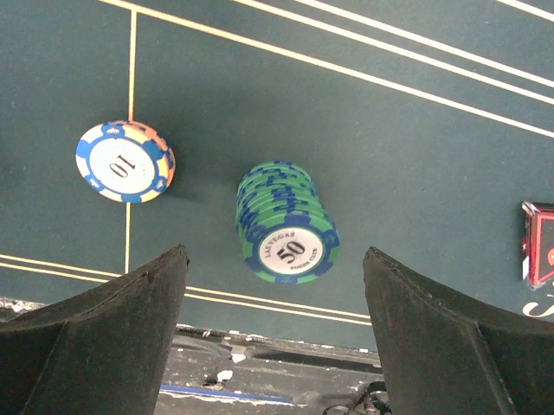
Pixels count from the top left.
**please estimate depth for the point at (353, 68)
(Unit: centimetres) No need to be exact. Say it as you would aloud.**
Fourteen centimetres

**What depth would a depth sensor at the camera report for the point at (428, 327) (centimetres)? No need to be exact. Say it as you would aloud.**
Eight centimetres

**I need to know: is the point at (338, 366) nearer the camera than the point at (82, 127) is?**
No

